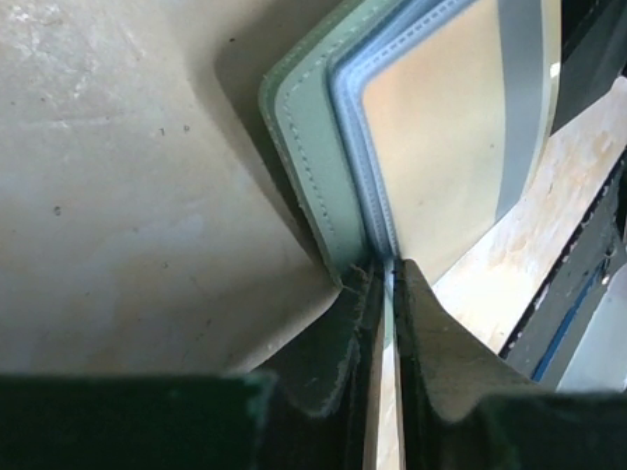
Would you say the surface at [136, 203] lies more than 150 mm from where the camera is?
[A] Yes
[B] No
[B] No

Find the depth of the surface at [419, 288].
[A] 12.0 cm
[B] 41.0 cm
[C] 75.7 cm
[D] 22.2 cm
[A] 12.0 cm

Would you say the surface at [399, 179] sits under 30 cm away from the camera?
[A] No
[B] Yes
[B] Yes

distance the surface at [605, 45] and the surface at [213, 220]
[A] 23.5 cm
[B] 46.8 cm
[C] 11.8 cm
[C] 11.8 cm

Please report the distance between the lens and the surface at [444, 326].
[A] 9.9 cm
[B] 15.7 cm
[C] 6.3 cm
[A] 9.9 cm

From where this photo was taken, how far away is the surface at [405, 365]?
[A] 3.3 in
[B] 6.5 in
[A] 3.3 in

